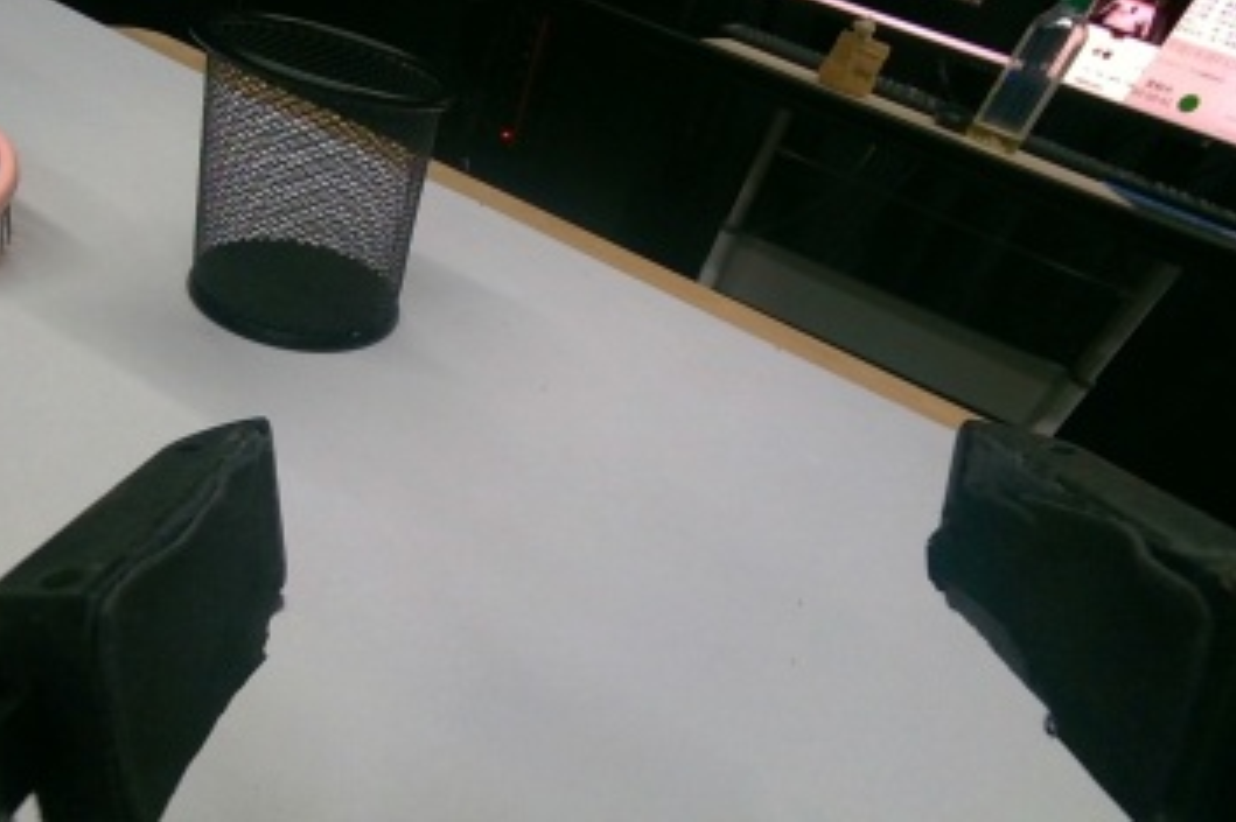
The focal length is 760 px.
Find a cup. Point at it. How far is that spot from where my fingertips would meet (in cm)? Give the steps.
Where the fingertips would meet: at (601, 446), depth ≈ 11.2 cm
Cup: at (309, 176), depth ≈ 25.0 cm
Forward = object depth − fingertip depth = 25.0 − 11.2 = 13.8 cm
Right of the fingertips ≈ -8.5 cm
Down from the fingertips ≈ -8.1 cm
Straight-line distance = √(forward² + right² + down²) = √(13.8² + (-8.5)² + (-8.1)²) = 18.1 cm
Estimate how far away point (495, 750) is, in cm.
17.4
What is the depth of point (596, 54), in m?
1.759
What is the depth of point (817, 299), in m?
1.676
